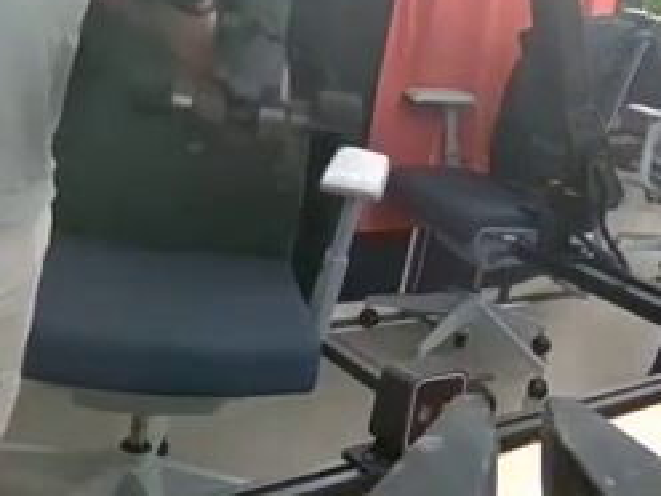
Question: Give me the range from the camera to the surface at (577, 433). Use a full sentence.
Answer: From where the picture was taken, the surface at (577, 433) is about 9.0 cm away.

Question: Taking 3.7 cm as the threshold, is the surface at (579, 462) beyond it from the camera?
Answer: yes

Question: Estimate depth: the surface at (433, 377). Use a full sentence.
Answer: From the viewpoint of this photo, the surface at (433, 377) is 48.3 cm away.

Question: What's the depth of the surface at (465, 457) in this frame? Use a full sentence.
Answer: The range from the camera to the surface at (465, 457) is 8.3 cm.

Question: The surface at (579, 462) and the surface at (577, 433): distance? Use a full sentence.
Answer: The direct distance between the surface at (579, 462) and the surface at (577, 433) works out to 0.7 cm.

